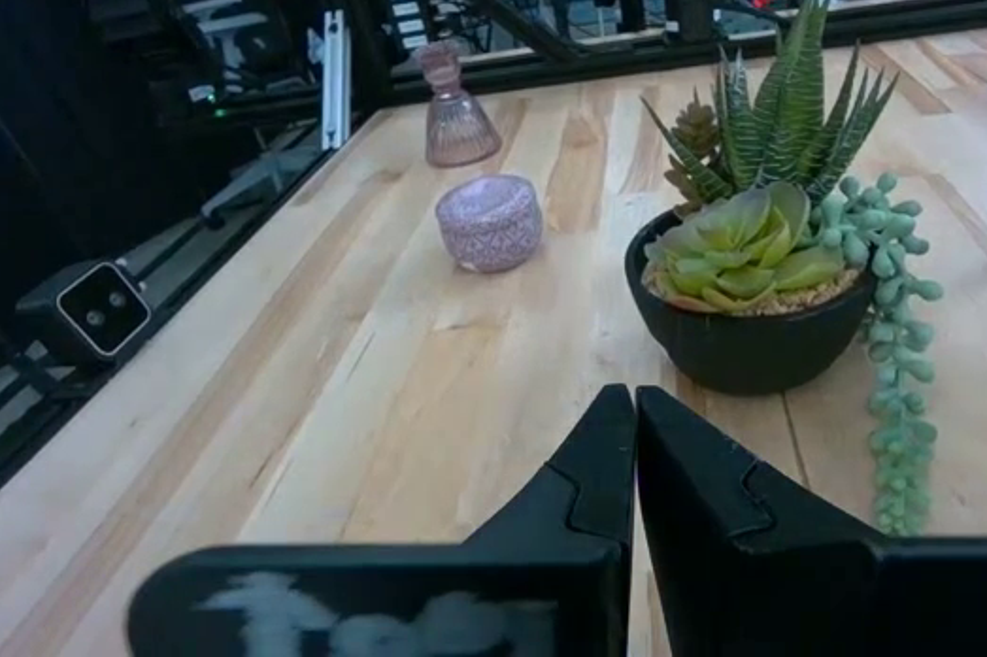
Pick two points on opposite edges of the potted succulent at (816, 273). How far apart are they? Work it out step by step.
True span ≈ 10.7 cm
Opposite edges: (640, 312), (926, 250)
Apparent span = √((926 - 640)² + (312 - 250)²) = 293 px
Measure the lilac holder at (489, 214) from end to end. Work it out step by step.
True span ≈ 5.9 cm
Opposite edges: (444, 237), (540, 209)
Apparent span = √((540 - 444)² + (237 - 209)²) = 100 px
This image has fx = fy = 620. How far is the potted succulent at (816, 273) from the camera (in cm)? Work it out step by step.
Depth = focal length · true span / apparent span = 620 · 10.7 / 293 = 22.6 cm
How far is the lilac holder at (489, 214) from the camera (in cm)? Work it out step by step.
Depth = focal length · true span / apparent span = 620 · 5.9 / 100 = 36.6 cm
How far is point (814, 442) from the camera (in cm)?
23.8
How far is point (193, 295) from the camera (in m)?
0.41
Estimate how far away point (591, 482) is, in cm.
7.0
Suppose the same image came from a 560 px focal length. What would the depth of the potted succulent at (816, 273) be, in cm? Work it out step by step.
Depth = focal length · true span / apparent span = 560 · 10.7 / 293 = 20.5 cm
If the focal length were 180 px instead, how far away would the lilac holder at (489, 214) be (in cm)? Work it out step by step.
Depth = focal length · true span / apparent span = 180 · 5.9 / 100 = 10.6 cm
